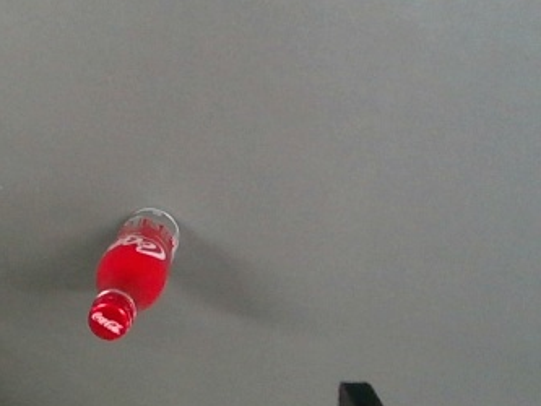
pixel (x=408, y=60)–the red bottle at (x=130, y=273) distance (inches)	12
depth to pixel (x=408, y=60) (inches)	22
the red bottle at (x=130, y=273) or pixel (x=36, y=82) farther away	pixel (x=36, y=82)
